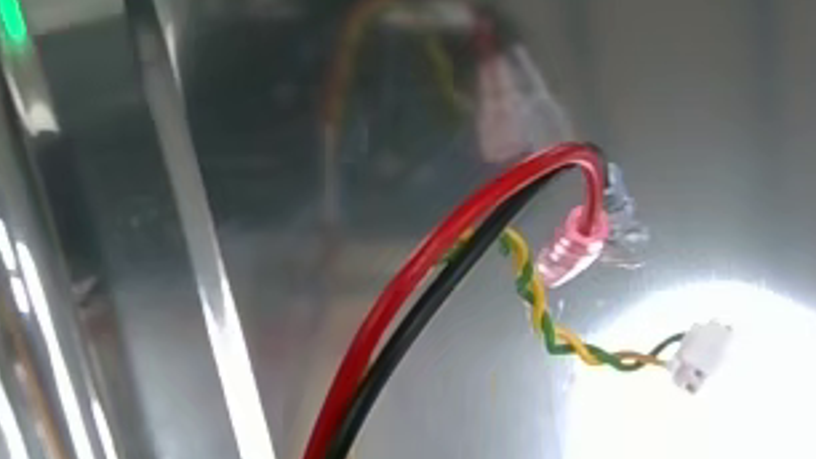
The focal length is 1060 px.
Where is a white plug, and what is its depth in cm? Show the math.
Location: (700, 353)
Endpoints: (682, 390), (716, 323)
Apparent size = sqrt((716 - 682)**2 + (390 - 323)**2) = 75 px
Physical size ~ 1.3 cm
Distance from the camera = focal length * physical size / apparent size = 1060 * 1.3 / 75 = 18.4 cm
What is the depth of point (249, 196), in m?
0.174
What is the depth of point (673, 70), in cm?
16.5
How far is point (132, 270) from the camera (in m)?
0.179
